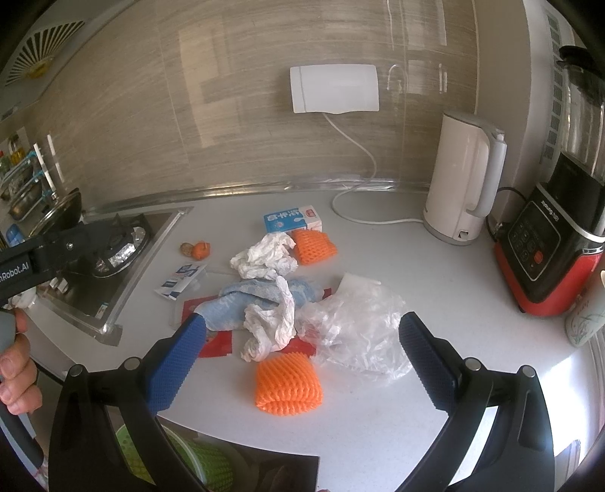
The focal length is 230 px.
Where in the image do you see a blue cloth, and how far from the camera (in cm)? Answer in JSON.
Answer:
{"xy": [257, 299], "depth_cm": 32.2}

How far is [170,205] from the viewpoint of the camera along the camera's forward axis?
0.661 meters

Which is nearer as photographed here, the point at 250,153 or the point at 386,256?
the point at 386,256

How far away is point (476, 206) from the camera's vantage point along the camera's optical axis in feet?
1.088

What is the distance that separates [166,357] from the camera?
0.070 m

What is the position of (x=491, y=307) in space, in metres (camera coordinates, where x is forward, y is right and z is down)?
(0.297, 0.327, 0.100)

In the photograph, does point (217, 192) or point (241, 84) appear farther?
point (217, 192)

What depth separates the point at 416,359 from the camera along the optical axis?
8.5 centimetres

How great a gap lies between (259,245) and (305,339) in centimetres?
17.3

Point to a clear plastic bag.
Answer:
(359, 329)

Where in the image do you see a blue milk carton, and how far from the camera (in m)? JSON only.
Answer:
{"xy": [291, 220], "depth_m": 0.454}

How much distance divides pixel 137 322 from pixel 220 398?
0.766 ft

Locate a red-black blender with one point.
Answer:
[556,242]

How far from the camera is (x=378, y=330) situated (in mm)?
257

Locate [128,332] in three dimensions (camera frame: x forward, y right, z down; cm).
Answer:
(33.0, -32.9, 15.6)

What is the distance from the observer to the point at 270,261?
1.231 feet

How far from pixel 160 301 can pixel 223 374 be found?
20.8 centimetres

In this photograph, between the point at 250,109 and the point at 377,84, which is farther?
the point at 250,109

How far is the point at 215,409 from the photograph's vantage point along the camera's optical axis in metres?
0.240

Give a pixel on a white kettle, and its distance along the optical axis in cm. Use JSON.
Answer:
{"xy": [463, 178], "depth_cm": 32.9}

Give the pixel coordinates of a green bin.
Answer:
(213, 463)

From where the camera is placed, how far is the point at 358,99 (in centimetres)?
40.6

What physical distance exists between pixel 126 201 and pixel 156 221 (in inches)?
11.71
